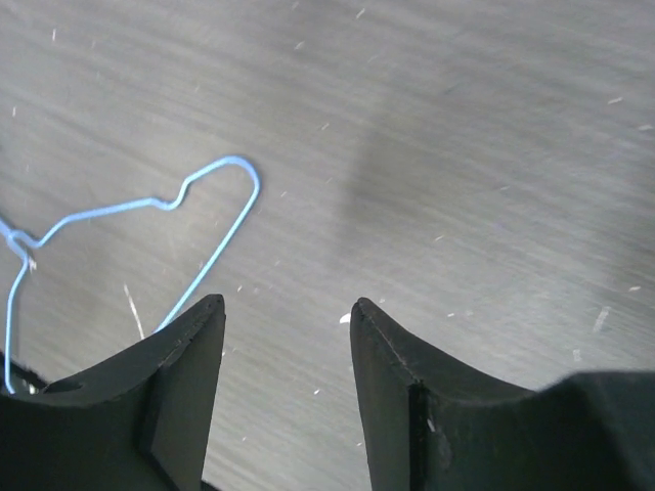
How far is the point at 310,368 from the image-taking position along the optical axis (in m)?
0.324

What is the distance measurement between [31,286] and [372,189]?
310 millimetres

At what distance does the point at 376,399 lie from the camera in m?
0.103

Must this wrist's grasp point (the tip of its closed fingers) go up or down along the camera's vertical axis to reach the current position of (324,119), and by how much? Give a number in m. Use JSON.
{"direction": "up", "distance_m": 0.102}

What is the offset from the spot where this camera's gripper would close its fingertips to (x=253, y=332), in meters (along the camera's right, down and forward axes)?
(-0.041, 0.046, 0.181)

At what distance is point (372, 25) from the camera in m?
0.274

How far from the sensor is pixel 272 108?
0.972 feet

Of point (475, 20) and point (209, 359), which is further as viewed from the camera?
point (475, 20)

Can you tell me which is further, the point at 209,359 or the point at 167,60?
the point at 167,60

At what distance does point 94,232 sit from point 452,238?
0.274 metres

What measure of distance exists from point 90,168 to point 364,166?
0.708ft

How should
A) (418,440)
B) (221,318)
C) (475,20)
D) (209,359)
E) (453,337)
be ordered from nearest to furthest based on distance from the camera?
(418,440) < (209,359) < (221,318) < (475,20) < (453,337)

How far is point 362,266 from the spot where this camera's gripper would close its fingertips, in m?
0.158

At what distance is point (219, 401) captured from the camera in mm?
346

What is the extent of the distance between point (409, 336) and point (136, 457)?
66mm

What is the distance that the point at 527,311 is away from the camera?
284mm

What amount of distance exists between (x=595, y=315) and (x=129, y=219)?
32.7 centimetres

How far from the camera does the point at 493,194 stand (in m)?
0.276

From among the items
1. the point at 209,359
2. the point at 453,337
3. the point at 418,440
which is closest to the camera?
the point at 418,440

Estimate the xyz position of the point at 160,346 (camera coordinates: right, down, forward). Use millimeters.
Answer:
(-37, 22, 94)

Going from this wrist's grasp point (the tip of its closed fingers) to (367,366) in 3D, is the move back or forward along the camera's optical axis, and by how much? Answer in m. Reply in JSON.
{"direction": "back", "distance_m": 0.036}

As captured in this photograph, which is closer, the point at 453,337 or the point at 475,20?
the point at 475,20

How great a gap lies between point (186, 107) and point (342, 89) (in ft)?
0.368

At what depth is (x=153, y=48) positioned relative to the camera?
307 mm

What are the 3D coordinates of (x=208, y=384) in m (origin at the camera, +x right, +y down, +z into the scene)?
(-0.033, 0.038, 0.119)

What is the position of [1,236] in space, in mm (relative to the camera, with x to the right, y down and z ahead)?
(-288, -8, 368)

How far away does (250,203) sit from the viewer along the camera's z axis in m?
0.311
